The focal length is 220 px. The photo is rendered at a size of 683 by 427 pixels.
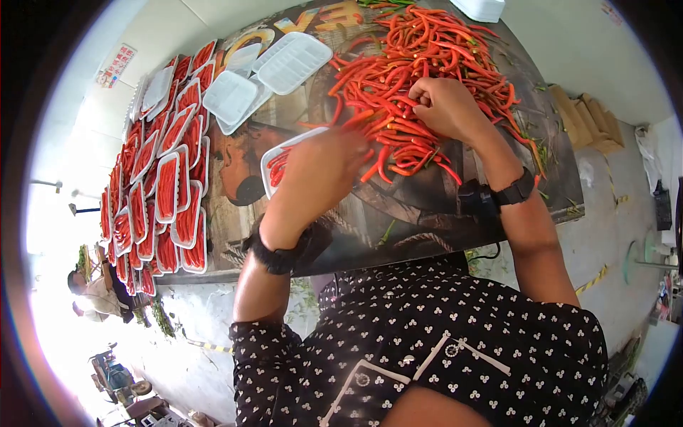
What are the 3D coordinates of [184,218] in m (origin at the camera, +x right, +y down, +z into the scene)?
(-0.353, -0.016, 0.333)

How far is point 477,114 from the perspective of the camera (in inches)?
7.93

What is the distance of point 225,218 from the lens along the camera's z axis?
357 millimetres

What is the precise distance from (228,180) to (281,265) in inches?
9.64

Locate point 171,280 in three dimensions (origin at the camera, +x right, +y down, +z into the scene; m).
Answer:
(-0.479, 0.137, 0.385)

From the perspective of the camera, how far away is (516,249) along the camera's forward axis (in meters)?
0.254

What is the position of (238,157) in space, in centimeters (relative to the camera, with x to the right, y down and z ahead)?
(-22.9, -12.8, 34.9)

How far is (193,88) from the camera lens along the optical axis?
1.097ft

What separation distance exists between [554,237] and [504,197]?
99 millimetres

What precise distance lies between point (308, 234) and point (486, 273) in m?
1.046

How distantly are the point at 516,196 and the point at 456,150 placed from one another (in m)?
0.129

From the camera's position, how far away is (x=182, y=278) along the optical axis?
377 millimetres

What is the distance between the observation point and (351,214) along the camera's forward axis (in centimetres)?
33.0

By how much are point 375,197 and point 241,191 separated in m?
0.239

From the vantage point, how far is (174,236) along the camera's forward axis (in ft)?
1.090

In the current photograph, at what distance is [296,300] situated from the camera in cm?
106.9

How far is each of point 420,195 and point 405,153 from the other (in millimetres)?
67

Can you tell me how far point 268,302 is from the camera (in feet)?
0.777
